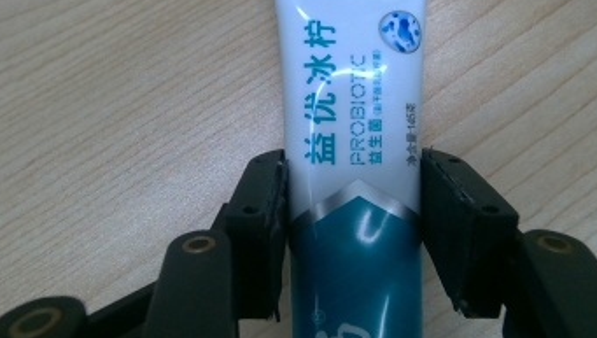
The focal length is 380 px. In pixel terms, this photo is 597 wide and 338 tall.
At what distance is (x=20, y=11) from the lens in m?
0.120

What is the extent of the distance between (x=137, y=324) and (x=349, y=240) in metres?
0.042

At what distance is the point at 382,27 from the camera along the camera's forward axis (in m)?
0.098

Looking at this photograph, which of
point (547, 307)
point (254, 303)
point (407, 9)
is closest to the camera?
point (547, 307)

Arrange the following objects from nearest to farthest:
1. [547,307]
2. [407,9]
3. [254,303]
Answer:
[547,307]
[254,303]
[407,9]

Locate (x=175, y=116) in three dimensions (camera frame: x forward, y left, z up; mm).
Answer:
(116, 37, 16)

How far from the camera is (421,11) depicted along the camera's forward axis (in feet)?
0.332

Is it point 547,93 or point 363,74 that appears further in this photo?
point 547,93

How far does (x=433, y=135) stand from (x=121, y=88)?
9.5 centimetres

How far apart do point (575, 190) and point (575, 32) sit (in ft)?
0.154

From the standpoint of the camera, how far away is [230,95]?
0.115m

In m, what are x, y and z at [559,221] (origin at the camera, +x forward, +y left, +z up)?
(0.108, -0.076, -0.015)

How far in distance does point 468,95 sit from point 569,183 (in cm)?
3.9

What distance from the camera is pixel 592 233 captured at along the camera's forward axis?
10.7cm

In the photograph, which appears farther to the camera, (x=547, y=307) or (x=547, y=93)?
(x=547, y=93)

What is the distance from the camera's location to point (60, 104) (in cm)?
11.9

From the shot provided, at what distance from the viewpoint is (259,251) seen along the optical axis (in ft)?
0.234

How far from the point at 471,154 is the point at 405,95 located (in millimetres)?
32

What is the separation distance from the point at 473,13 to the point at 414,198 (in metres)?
0.065

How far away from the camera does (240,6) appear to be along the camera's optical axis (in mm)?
115

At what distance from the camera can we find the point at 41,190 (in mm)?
119

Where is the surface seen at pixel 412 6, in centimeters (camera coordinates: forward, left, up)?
(10.1, -3.1, 4.4)
